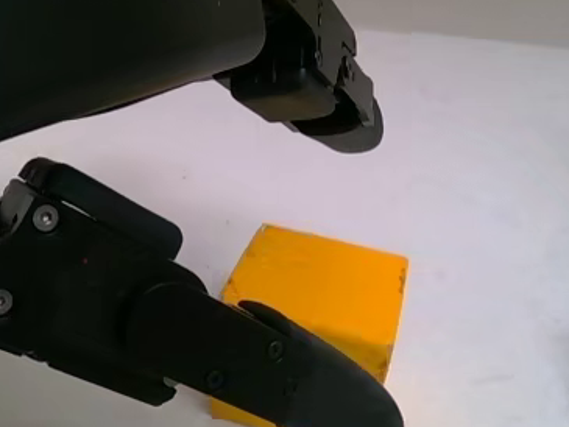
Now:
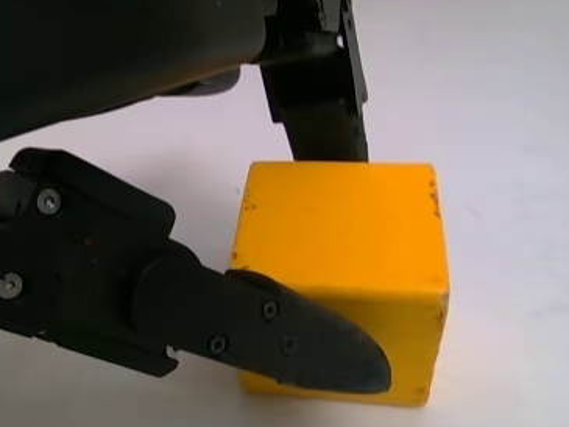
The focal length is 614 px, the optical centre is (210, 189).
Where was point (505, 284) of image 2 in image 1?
[455, 349]
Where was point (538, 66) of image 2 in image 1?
[518, 139]
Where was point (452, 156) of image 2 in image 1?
[427, 220]
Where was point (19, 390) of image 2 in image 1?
[16, 396]
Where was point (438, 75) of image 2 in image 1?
[426, 135]
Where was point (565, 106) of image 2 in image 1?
[535, 183]
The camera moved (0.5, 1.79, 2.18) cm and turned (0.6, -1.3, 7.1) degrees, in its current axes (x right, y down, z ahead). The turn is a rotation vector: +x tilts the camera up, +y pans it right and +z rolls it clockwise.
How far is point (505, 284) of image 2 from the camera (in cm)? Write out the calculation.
Same point in image 1: (455, 349)
Lens distortion: small
Corrected for the turn = (455, 349) rotated by (-0.6, 1.3, -7.1) degrees = (491, 325)
Disparity in y = 325 - 284 = 41 px
Pixels from centre = 325 - 189 = 136 px
Depth = (focal length * move down - pixels from centre * move ahead) / disparity = (614 * 1.79 - 136 * 2.18) / 41 = (1099.06 - 296.48) / 41 = 802.58 / 41 = 19.6 cm
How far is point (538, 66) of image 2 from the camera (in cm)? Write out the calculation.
Same point in image 1: (518, 139)
Lens distortion: small
Corrected for the turn = (518, 139) rotated by (-0.6, 1.3, -7.1) degrees = (527, 106)
Disparity in y = 106 - 66 = 40 px
Pixels from centre = 106 - 189 = -83 px
Depth = (focal length * move down - pixels from centre * move ahead) / disparity = (614 * 1.79 - (-83) * 2.18) / 40 = (1099.06 - (-180.94)) / 40 = 1280 / 40 = 32.0 cm
